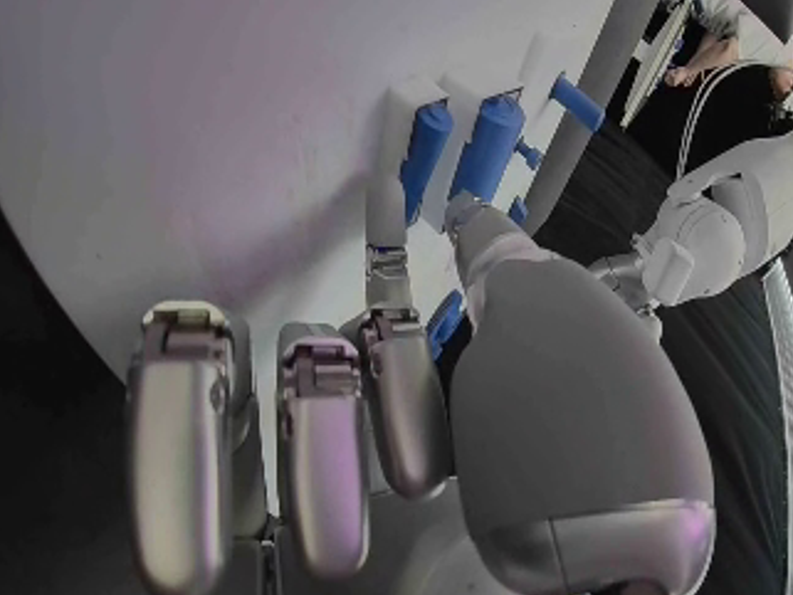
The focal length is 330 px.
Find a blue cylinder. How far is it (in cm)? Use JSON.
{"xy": [500, 124], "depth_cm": 13.5}
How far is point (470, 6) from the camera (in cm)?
11.7
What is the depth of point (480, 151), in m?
0.14
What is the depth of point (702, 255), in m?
0.28
